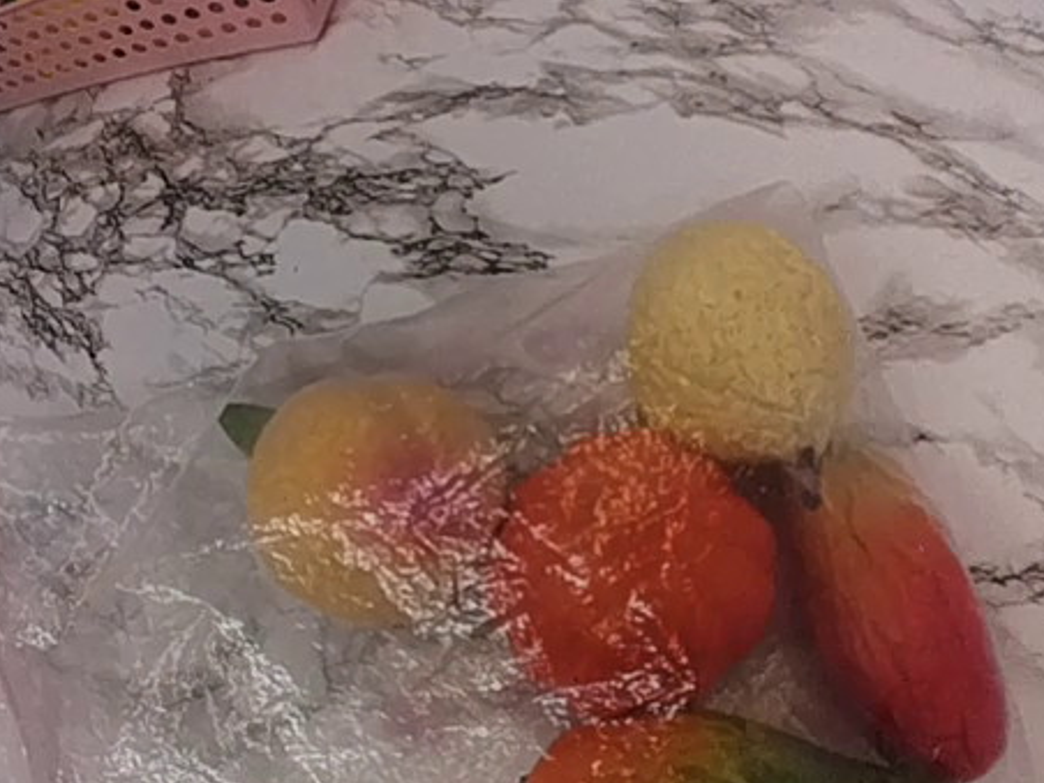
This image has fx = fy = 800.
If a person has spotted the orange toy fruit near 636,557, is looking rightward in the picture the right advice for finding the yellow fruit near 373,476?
no
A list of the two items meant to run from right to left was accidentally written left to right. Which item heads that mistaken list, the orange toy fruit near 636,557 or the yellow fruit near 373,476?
the yellow fruit
